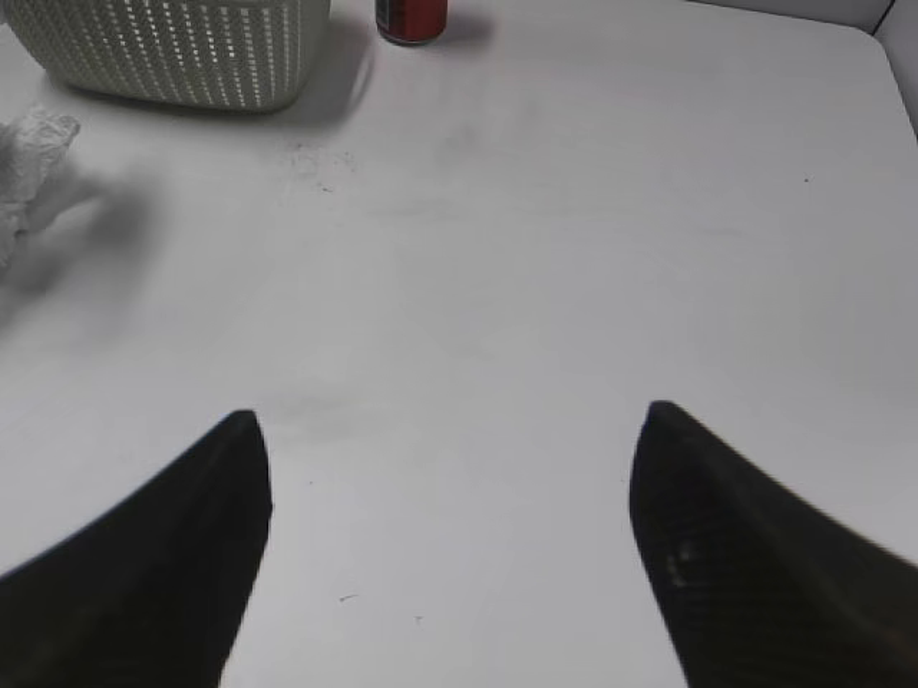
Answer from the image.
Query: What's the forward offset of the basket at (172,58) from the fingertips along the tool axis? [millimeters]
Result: 364
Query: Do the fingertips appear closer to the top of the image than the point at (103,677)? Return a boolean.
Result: true
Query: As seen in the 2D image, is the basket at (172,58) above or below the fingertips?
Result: above
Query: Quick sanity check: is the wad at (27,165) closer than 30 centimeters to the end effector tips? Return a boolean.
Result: false
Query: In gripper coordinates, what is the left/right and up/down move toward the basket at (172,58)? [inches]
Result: left 6.5, up 1.5
